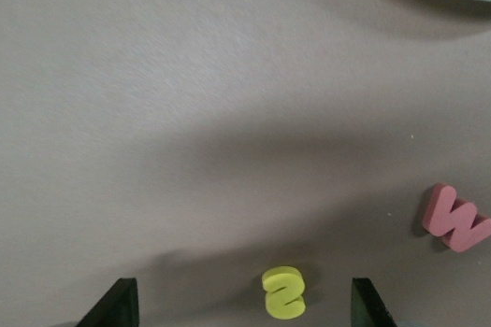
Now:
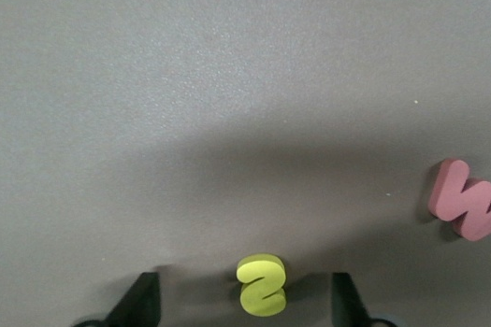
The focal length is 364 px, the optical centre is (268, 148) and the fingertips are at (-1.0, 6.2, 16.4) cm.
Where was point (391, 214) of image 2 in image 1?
[391, 230]
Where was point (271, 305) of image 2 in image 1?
[292, 309]
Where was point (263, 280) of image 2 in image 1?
[285, 289]
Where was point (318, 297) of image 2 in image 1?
[332, 300]
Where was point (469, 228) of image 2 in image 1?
[456, 241]
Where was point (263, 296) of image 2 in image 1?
[285, 303]
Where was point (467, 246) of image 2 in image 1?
[454, 256]
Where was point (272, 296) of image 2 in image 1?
[293, 302]
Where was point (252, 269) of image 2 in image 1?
[276, 280]
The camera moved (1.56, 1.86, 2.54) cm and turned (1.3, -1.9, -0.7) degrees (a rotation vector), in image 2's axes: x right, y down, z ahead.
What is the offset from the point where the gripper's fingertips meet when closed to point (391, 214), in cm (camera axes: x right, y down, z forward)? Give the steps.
Match in image 1: (391, 230)
Lens distortion: small
With the camera's turn undone = (391, 230) rotated by (-1.3, 1.9, 0.7) degrees = (404, 241)
Parallax in y = 241 - 214 = 27 px
Pixels from centre = 241 - 148 = 93 px
Depth = (focal length * move down - pixels from centre * move ahead) / parallax = (364 * 1.86 - 93 * 2.54) / 27 = (677.04 - 236.22) / 27 = 440.82 / 27 = 16.3 cm
Right of the camera = (x - centre x) * depth / focal length = (391 - 268) * 16.3 / 364 = 5.5 cm
Down from the camera = (y - centre y) * depth / focal length = (214 - 148) * 16.3 / 364 = 3.0 cm
Offset = (right, down, depth) - fingertips = (5.5, 3.0, 16.3) - (-1.0, 6.2, 16.4) = (6.5, -3.2, -0.1) cm
Would the fingertips close on that exact spot? no
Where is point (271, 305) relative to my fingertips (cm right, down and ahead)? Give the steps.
Match in image 1: (292, 309)
Lens distortion: small
With the camera's turn undone = (292, 309) rotated by (-1.3, 1.9, 0.7) degrees = (302, 320)
Parallax in x = 302 - 271 = 31 px
Pixels from centre = 302 - 268 = 34 px
Depth = (focal length * move right - pixels from centre * move ahead) / parallax = (364 * 1.56 - 34 * 2.54) / 31 = (567.84 - 86.36) / 31 = 481.48 / 31 = 15.5 cm
Right of the camera = (x - centre x) * depth / focal length = (271 - 268) * 15.5 / 364 = 0.1 cm
Down from the camera = (y - centre y) * depth / focal length = (305 - 148) * 15.5 / 364 = 6.7 cm
Offset = (right, down, depth) - fingertips = (0.1, 6.7, 15.5) - (-1.0, 6.2, 16.4) = (1.1, 0.5, -0.9) cm
Would the fingertips close on that exact spot? yes
